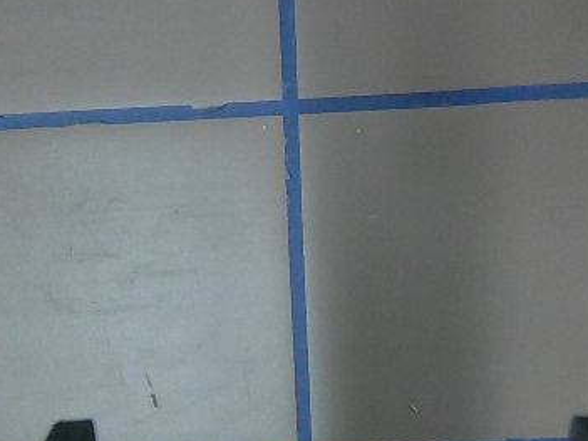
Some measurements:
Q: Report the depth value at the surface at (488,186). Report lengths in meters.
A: 0.507
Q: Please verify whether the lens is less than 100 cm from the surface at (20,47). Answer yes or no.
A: Yes
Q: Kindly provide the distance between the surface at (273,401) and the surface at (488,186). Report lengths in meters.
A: 0.200
